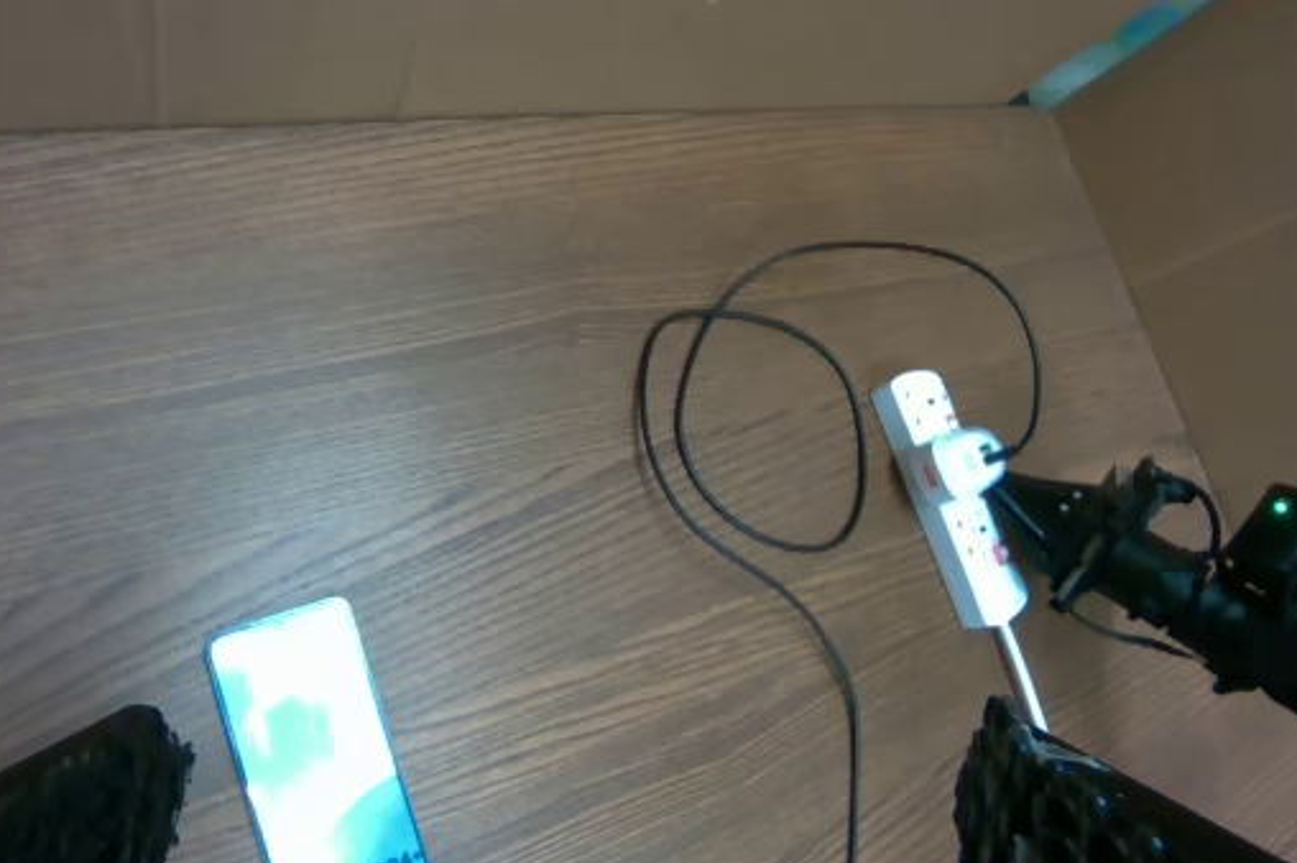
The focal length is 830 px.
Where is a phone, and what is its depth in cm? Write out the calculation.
Position in the image: (338, 833)
Edges: (244, 786), (388, 742)
Span in the image = √((388 - 244)² + (786 - 742)²) = 151 px
Physical span ≈ 7.4 cm
Distance = focal length × physical span / span in the image = 830 × 7.4 / 151 = 40.7 cm
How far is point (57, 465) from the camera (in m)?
0.428
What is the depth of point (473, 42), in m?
0.518
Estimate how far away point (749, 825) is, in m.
0.541
